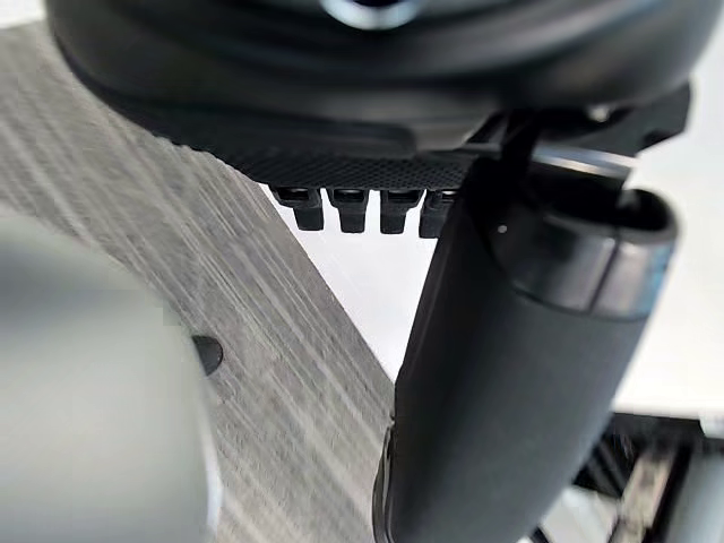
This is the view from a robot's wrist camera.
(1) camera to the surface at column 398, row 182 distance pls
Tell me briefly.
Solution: Estimated at 77 millimetres.
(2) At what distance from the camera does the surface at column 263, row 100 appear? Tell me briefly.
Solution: Close to 43 millimetres.
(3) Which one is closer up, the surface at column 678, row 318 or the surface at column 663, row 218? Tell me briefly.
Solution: the surface at column 663, row 218
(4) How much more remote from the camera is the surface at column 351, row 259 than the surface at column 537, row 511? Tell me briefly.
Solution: 491 millimetres, approximately.
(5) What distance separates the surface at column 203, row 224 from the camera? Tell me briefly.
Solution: About 573 millimetres.
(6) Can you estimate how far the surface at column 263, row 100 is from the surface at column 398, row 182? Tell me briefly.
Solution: approx 39 millimetres
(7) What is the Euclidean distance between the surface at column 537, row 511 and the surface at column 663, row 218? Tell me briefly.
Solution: Roughly 52 millimetres.
